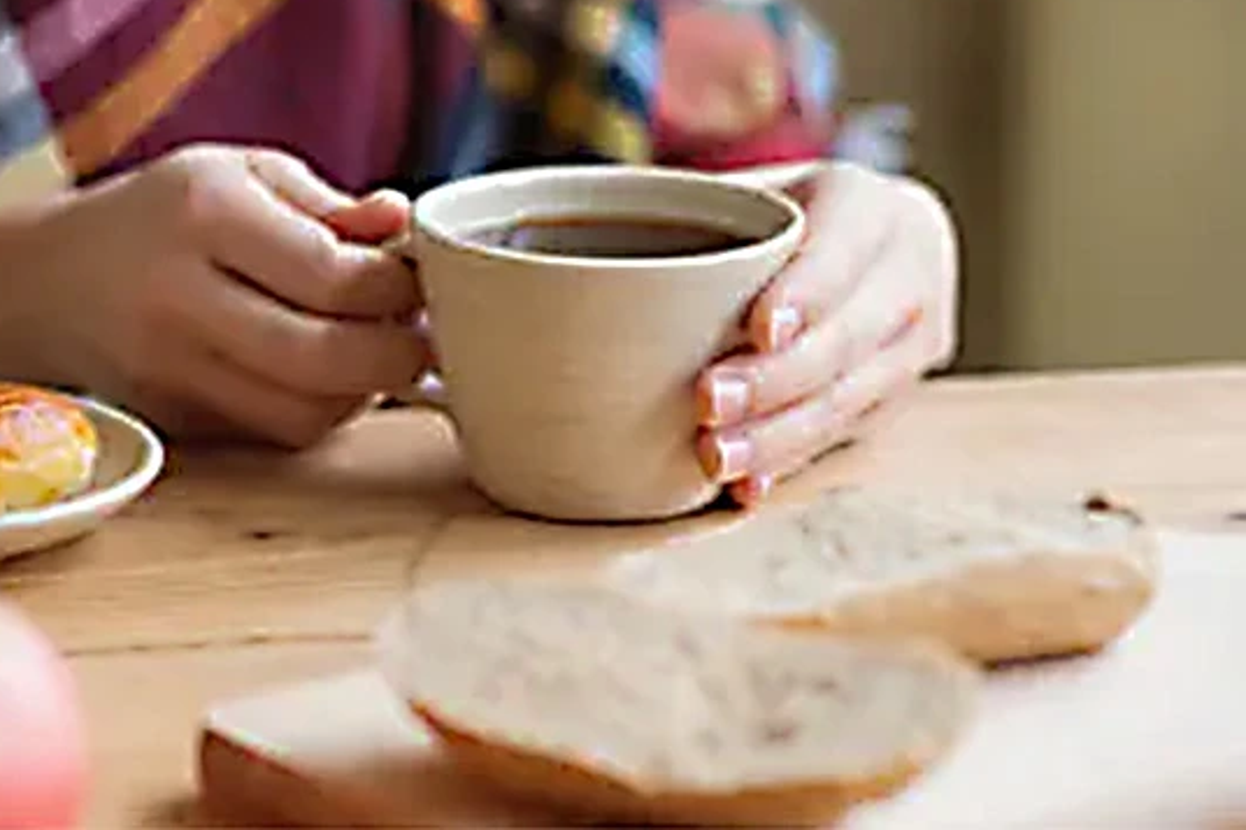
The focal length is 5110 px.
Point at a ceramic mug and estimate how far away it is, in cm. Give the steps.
Pixel: (589, 333)
Edges: (500, 505), (668, 170)
Size in pixels = √((668 − 500)² + (505 − 170)²) = 375 px
True size ≈ 9.4 cm
Distance = focal length × true size ÷ size in pixels = 5110 × 9.4 ÷ 375 = 128.1 cm
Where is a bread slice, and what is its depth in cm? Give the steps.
Pixel: (921, 570)
Edges: (614, 566), (1154, 575)
Size in pixels = √((1154 − 614)² + (575 − 566)²) = 540 px
True size ≈ 12.3 cm
Distance = focal length × true size ÷ size in pixels = 5110 × 12.3 ÷ 540 = 116.4 cm
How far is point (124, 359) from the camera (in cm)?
138.0
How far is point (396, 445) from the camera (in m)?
1.357
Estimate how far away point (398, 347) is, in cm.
132.7
